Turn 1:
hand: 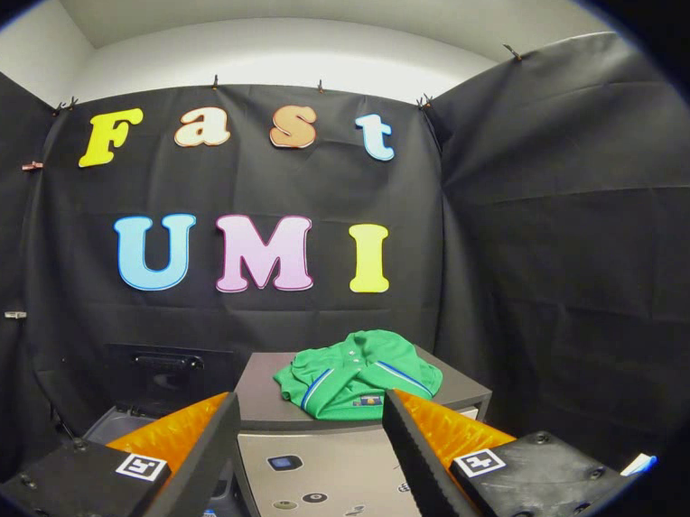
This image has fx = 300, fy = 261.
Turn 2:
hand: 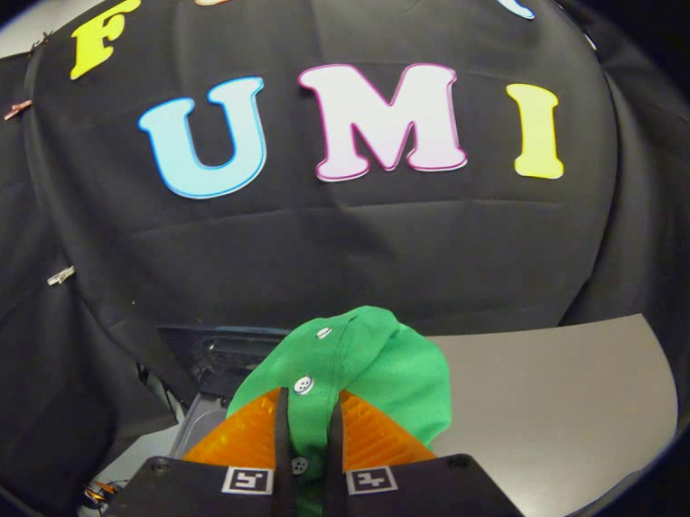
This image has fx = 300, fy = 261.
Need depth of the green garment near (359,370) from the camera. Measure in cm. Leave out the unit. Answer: 13.8
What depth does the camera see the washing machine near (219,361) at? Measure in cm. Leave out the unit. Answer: 41.4
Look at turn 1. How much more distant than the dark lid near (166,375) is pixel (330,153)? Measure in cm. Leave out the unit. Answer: 62.6
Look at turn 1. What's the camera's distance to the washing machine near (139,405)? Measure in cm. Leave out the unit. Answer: 50.6
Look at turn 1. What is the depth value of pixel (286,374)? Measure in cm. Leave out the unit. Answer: 43.3
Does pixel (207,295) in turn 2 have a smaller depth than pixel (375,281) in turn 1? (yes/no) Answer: Yes
